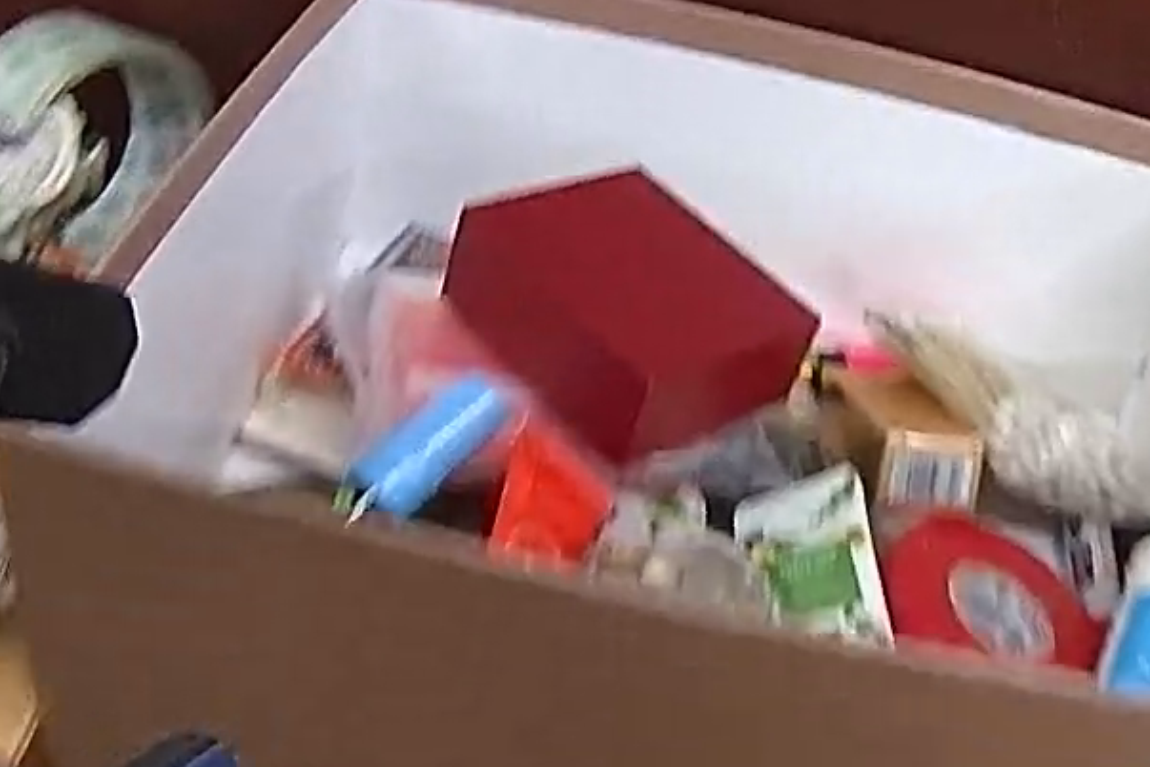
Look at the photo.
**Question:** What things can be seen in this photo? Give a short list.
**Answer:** An open box of clutter, including a dark red box, a blue item, a green and white packet, a white bundle and a roll of tape

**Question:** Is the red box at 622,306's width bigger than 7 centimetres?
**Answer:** Yes

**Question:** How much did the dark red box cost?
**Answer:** Can't tell from the photo

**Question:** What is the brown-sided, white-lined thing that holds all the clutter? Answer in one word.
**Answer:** Box

